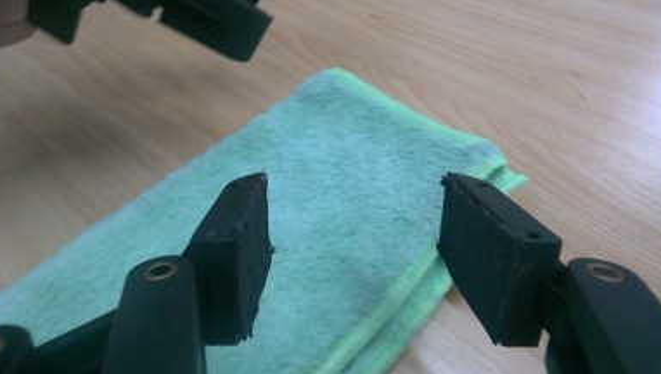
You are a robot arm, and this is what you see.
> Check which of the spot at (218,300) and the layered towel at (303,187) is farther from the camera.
The layered towel at (303,187)
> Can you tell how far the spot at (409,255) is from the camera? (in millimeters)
Approx. 151 mm
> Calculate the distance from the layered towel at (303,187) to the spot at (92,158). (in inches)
Approx. 4.9 in
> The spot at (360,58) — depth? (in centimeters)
Approx. 25.0 cm
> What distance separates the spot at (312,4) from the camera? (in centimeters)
Approx. 29.8 cm
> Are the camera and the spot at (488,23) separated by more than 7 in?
Yes
